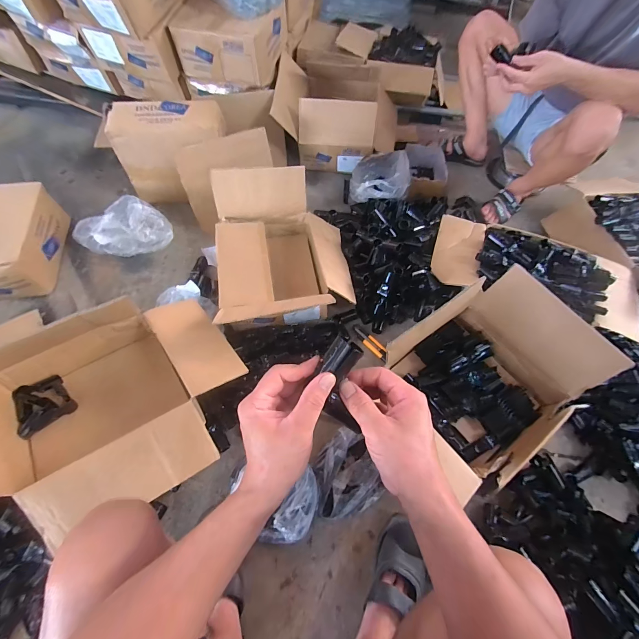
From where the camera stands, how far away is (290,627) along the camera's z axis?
64.4 centimetres

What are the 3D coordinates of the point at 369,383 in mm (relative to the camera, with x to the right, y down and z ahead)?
(54, 70, 354)

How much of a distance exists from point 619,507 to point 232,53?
1636 mm

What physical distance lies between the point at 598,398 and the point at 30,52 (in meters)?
2.16

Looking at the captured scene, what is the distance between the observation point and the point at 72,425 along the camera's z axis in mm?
683

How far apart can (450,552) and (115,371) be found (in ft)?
2.48

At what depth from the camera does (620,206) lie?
1.11m

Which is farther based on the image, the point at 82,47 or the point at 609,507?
the point at 82,47

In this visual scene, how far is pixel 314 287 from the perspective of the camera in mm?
956

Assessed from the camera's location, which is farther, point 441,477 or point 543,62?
point 543,62

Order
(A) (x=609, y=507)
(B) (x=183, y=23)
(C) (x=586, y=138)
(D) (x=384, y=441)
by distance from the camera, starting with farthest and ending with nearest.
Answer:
(B) (x=183, y=23)
(C) (x=586, y=138)
(A) (x=609, y=507)
(D) (x=384, y=441)

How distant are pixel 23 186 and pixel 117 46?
53.6 centimetres

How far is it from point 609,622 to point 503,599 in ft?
1.66

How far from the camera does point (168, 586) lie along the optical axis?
0.935 ft

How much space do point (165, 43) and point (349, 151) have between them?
673 mm

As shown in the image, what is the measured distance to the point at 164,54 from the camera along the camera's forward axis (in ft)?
3.41

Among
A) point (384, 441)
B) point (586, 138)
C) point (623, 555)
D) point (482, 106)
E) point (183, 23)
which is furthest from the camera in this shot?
point (482, 106)

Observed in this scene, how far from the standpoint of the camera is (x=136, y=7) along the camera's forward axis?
0.92 m

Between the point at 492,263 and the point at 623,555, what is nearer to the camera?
the point at 623,555

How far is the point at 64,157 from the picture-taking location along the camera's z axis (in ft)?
4.03

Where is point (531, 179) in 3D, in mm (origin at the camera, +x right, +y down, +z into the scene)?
(723, -478, 1100)

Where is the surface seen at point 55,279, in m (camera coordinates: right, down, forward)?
(-0.772, -0.117, 0.942)

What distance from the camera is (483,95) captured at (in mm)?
1250
